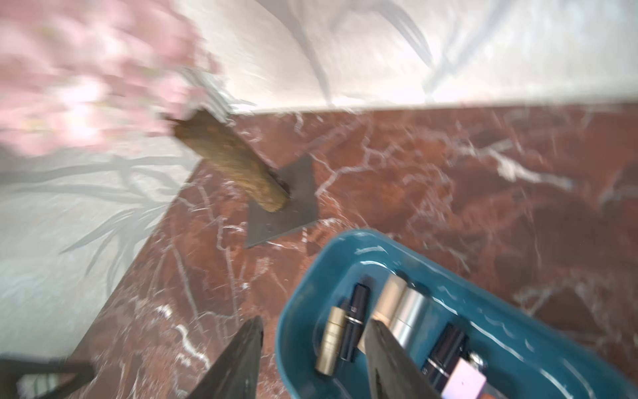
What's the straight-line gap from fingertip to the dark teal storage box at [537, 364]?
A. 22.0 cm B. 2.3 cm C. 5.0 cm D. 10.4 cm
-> A. 22.0 cm
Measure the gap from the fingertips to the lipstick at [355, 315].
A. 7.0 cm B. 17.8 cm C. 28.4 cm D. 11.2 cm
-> B. 17.8 cm
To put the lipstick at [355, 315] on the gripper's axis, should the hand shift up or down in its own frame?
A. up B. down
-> B. down
